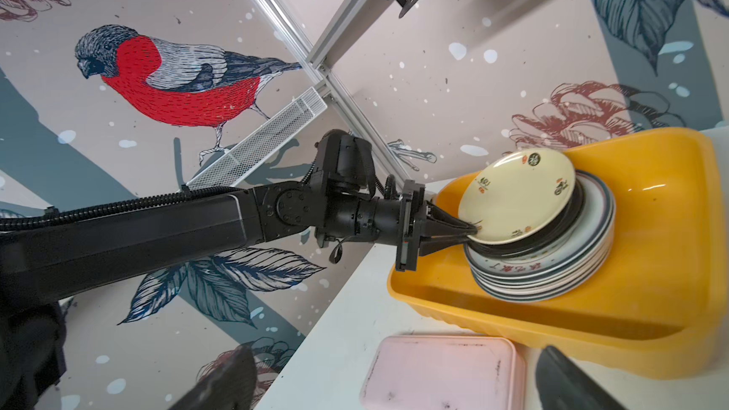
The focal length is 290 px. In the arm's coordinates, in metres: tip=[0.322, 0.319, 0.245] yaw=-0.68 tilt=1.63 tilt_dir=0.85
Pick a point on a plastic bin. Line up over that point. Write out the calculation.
Plastic bin: pixel (676, 228)
Where the gripper would land: below the image
Error right in the image ≈ 0.203 m
Error up in the image ≈ 0.188 m
Image right, in the arm's axes = (cos(yaw), sin(yaw)) = (cos(-0.68), sin(-0.68)) = (0.778, -0.629)
Image up, in the arm's axes = (-sin(yaw), cos(yaw)) = (0.629, 0.778)
Move = error right * image right + error up * image up = 0.203 * (0.778, -0.629) + 0.188 * (0.629, 0.778) = (0.276, 0.019) m
Target = tip + move = (0.322, 0.319) + (0.276, 0.019) = (0.598, 0.338) m
Distance to move = sqrt(0.276^2 + 0.019^2) = 0.277 m
Lined up already (within 0.02 m)? 0.277 >= 0.02, so no
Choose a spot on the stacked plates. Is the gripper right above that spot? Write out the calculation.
Stacked plates: pixel (546, 273)
Where the gripper would land: below the image
Error right in the image ≈ 0.071 m
Error up in the image ≈ 0.172 m
Image right, in the arm's axes = (cos(yaw), sin(yaw)) = (cos(-0.68), sin(-0.68)) = (0.778, -0.629)
Image up, in the arm's axes = (-sin(yaw), cos(yaw)) = (0.629, 0.778)
Move = error right * image right + error up * image up = 0.071 * (0.778, -0.629) + 0.172 * (0.629, 0.778) = (0.163, 0.089) m
Target = tip + move = (0.322, 0.319) + (0.163, 0.089) = (0.485, 0.408) m
Distance to move = sqrt(0.163^2 + 0.089^2) = 0.186 m
Lined up (within 0.02 m)? 0.186 >= 0.02, so no
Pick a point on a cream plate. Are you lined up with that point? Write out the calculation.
Cream plate: pixel (517, 203)
Where the gripper would land: below the image
Error right in the image ≈ 0.092 m
Error up in the image ≈ 0.275 m
Image right, in the arm's axes = (cos(yaw), sin(yaw)) = (cos(-0.68), sin(-0.68)) = (0.778, -0.629)
Image up, in the arm's axes = (-sin(yaw), cos(yaw)) = (0.629, 0.778)
Move = error right * image right + error up * image up = 0.092 * (0.778, -0.629) + 0.275 * (0.629, 0.778) = (0.245, 0.156) m
Target = tip + move = (0.322, 0.319) + (0.245, 0.156) = (0.567, 0.475) m
Distance to move = sqrt(0.245^2 + 0.156^2) = 0.290 m
Lined up (within 0.02 m)? 0.290 >= 0.02, so no
